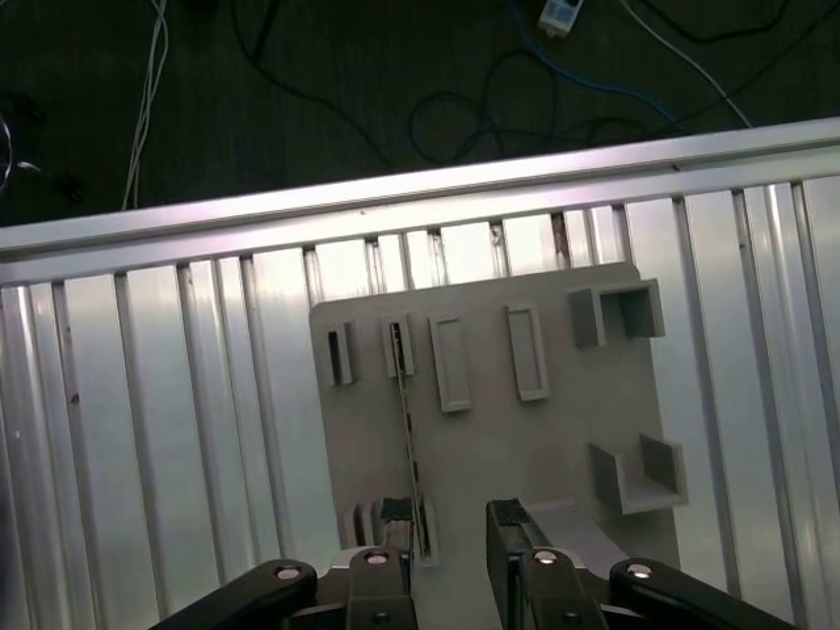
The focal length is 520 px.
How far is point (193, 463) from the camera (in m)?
0.323
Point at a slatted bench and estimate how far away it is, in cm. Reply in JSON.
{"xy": [158, 393], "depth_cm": 32.4}
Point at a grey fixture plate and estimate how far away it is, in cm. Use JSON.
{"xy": [524, 445], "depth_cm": 31.8}
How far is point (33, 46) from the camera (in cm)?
117.5
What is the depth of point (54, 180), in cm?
115.4
